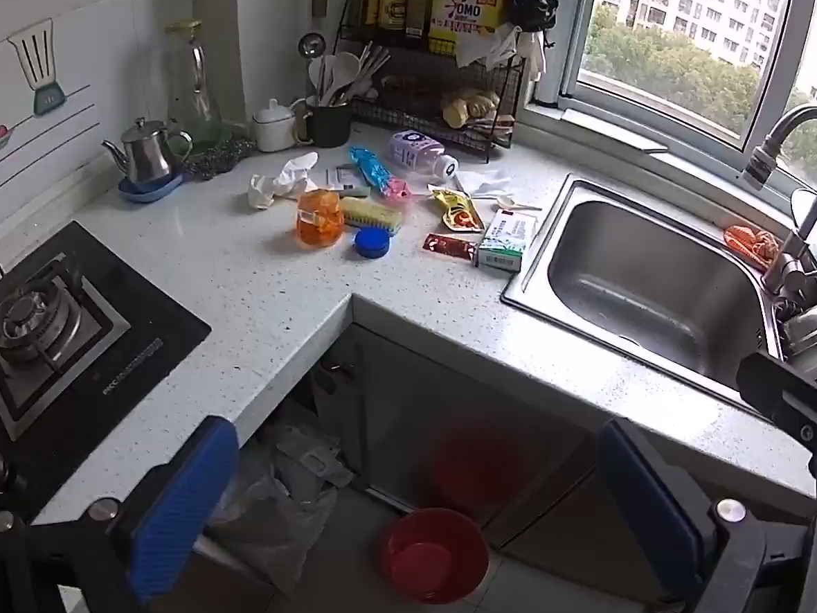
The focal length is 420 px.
Operator: Versus the red basin seen at (x=434, y=553), is the yellow-red sauce packet closer or farther in camera depth?
Robot: closer
Operator: Is the steel sink seen at (x=649, y=273) positioned on the right or on the left of the blue-and-pink wrapper, as seen in the image?
Robot: right
Operator: Taking the purple-label bottle as the fixed target, in which direction, right or left, must the steel sink seen at (x=649, y=273) travel within the frame?
Robot: left
Operator: where is the red basin seen at (x=434, y=553) relative to the yellow scrub brush seen at (x=371, y=212) in camera left/right, up/down, forward/back terms? Use cm. Round it. Use signs: + is right and down and forward.
Robot: (+11, +76, +36)
Operator: Considering the location of the red basin seen at (x=434, y=553), what displacement along the camera's left/right, up/down and forward/back would the crumpled white tissue seen at (x=278, y=180) need to reach it? Use cm. Round it. Use signs: + is right and down and forward.
Robot: (+24, +81, +35)
Operator: The small red sachet stays put; if you carried the crumpled white tissue there, would you move it right or left across the image?
Robot: right
